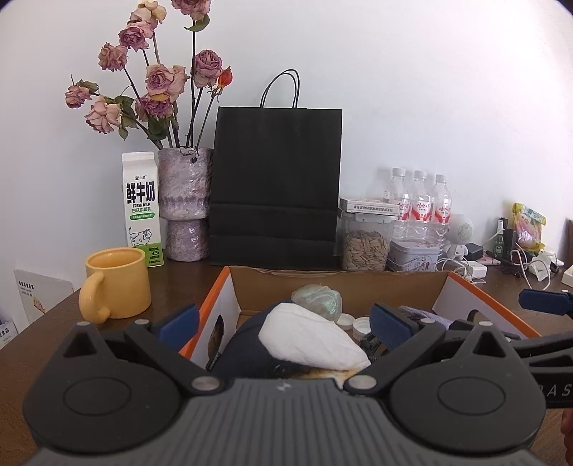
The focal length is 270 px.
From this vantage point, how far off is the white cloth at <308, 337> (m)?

0.195 metres

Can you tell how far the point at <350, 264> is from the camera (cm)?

54.7 centimetres

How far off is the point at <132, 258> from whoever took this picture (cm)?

36.3 centimetres

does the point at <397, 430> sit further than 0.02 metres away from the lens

yes

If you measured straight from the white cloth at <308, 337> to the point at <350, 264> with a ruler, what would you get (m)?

0.373 metres

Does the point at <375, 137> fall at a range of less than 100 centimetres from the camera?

yes

